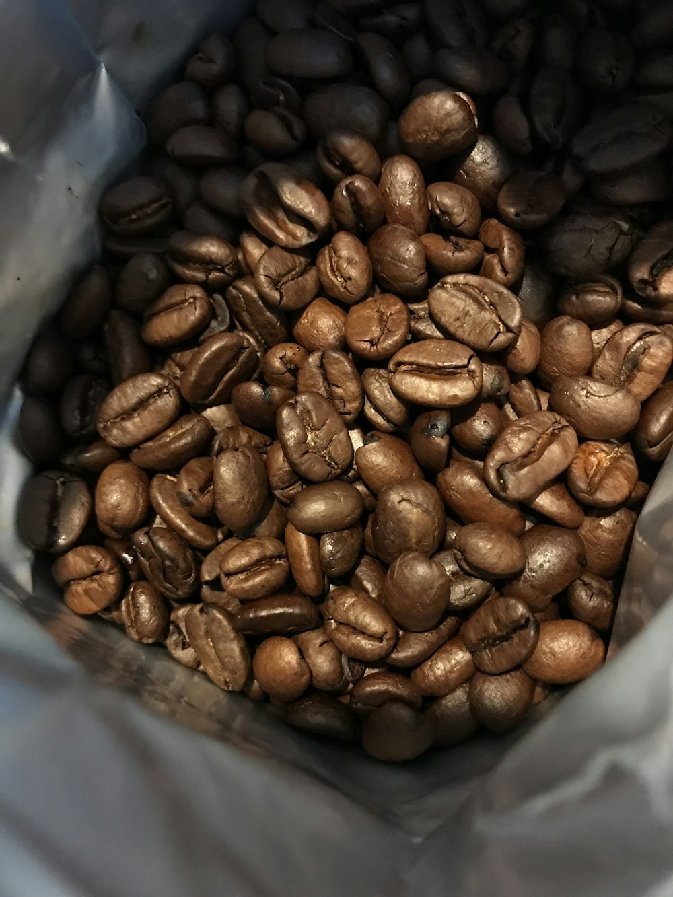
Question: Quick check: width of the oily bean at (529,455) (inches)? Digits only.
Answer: 0.3

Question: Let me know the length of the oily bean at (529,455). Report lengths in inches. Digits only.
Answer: 0.5

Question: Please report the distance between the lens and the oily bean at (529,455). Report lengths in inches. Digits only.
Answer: 4.2

